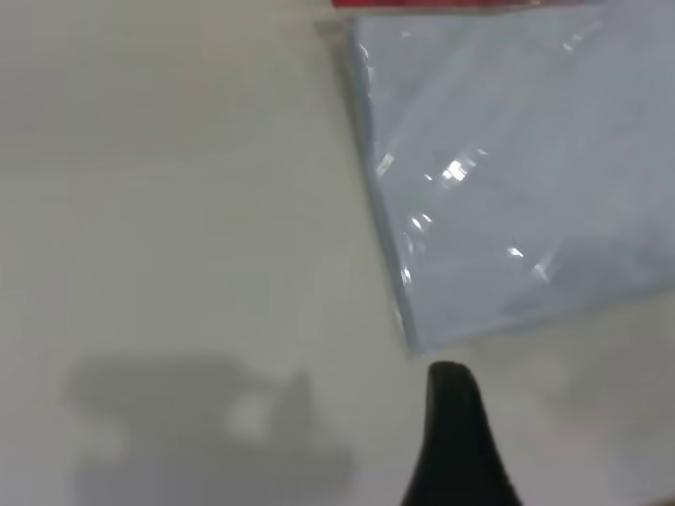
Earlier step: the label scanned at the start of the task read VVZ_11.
Operator: Distance from the spot at column 507, row 179 to point column 378, row 144 (cm)?
Robot: I get 9.6 cm.
Operator: Point column 17, row 246 or point column 567, row 32: which one is farther away from the camera?
Robot: It's point column 567, row 32.
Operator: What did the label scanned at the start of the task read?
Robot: The label read VVZ_11.
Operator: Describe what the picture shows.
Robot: A blurry view of a pale surface with a shiny grey-blue item that looks wrapped in plastic, a red edge at the top, a dark gripper finger at the bottom and a soft shadow at the lower left.
Operator: Looking at this photo, what's the depth of point column 378, row 144 (cm)?
Robot: I'd say 43.4 cm.
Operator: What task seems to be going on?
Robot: Possibly reaching for a wrapped item
